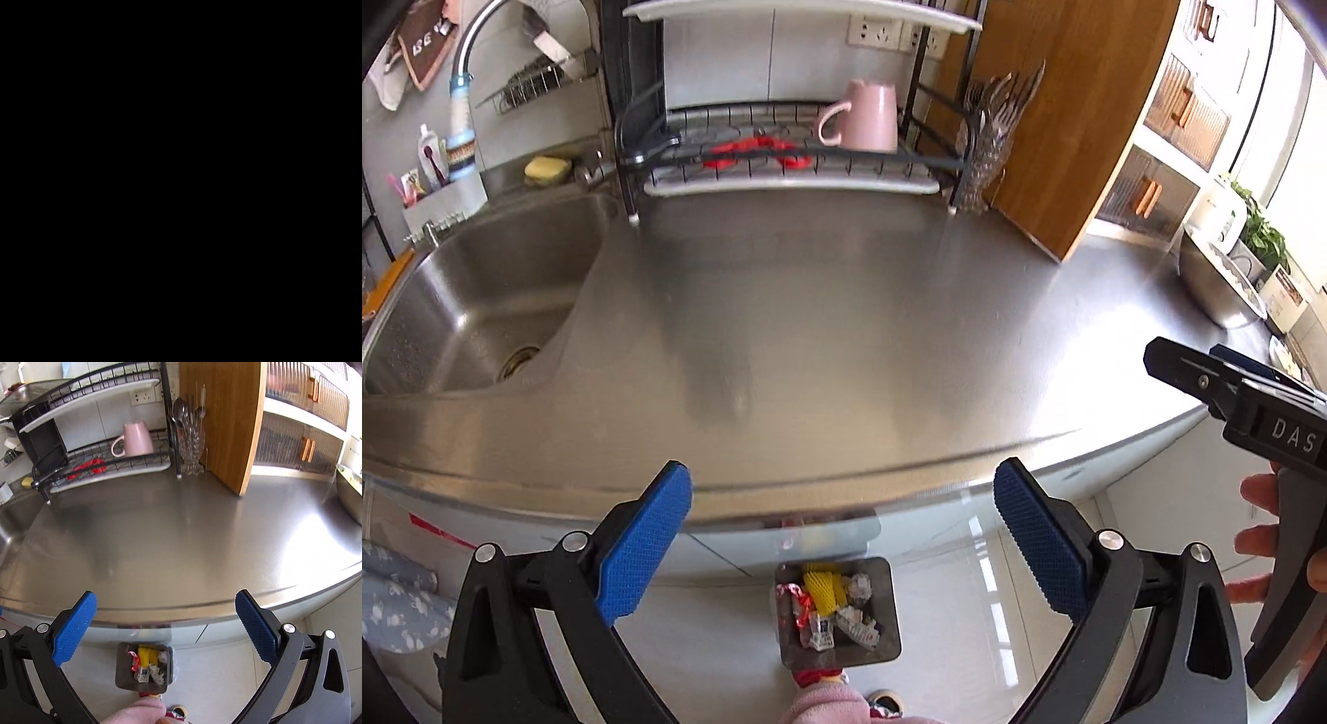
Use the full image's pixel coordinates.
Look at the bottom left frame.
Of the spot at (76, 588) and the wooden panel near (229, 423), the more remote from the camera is the wooden panel near (229, 423).
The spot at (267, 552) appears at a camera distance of 0.269 m.
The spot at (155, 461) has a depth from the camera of 0.410 m.
